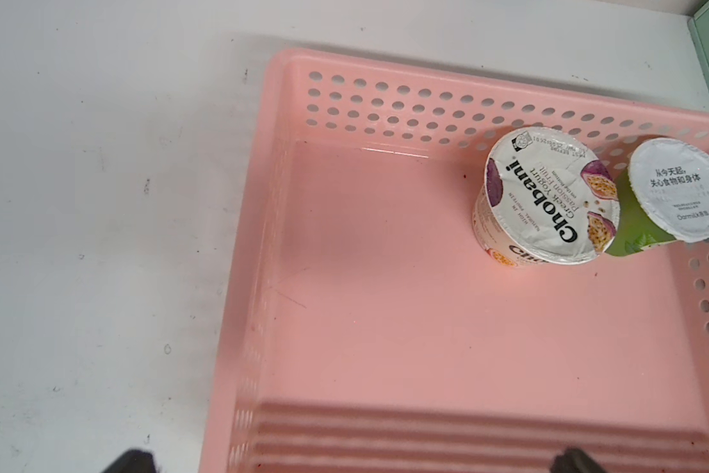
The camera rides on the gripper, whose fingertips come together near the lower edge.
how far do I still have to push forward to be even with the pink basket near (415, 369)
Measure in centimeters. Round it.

15 centimeters

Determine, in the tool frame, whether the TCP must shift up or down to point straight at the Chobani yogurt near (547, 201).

down

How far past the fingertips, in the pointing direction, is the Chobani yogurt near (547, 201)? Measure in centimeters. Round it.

20 centimeters

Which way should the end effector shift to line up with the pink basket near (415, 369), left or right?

right

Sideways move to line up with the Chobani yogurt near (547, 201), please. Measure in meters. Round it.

right 0.13 meters

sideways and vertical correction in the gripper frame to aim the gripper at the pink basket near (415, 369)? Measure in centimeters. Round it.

right 4 centimeters and down 13 centimeters

